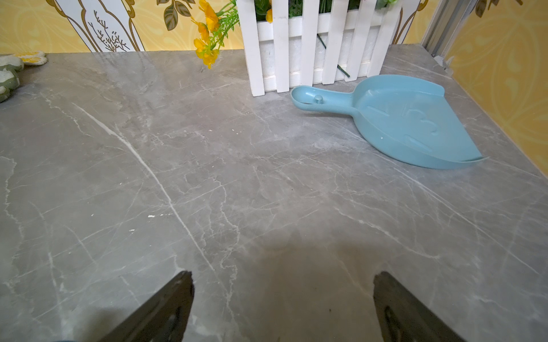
**From this vantage point, how far off is the white fence planter at (288, 58)? Roughly is fine.**
It's roughly 26 centimeters from the lens.

**Lining up with the white fence planter at (288, 58) — what's the left/right and up/down move for the gripper? Roughly is fine.**
Just 1 centimeter right and 10 centimeters up.

